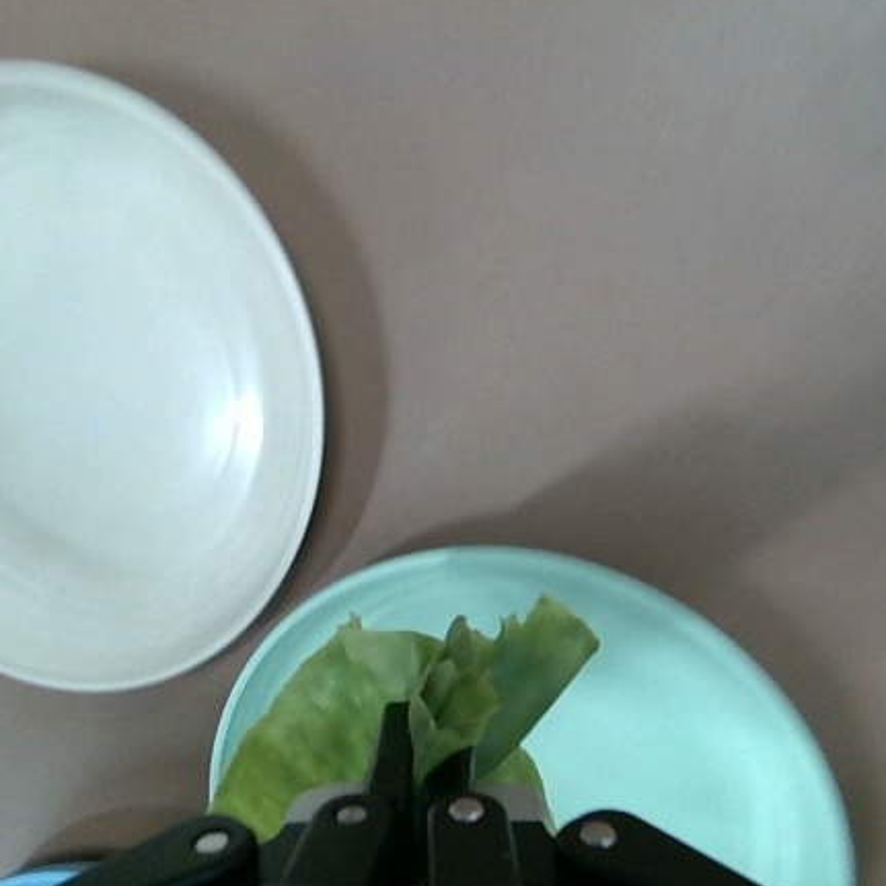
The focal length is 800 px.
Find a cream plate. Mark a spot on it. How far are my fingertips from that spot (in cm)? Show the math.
Where the fingertips would meet: pixel (429, 743), depth ≈ 16.4 cm
Cream plate: pixel (72, 377), depth ≈ 26.4 cm
Forward = object depth - fingertip depth = 26.4 - 16.4 = 10.0 cm
Right of the fingertips ≈ -12.6 cm
Down from the fingertips ≈ -8.5 cm
Total distance = √(forward² + right² + down²) = √(10.0² + (-12.6)² + (-8.5)²) = 18.2 cm
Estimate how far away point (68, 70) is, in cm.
23.0
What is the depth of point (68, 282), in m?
0.257
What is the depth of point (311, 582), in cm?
26.1
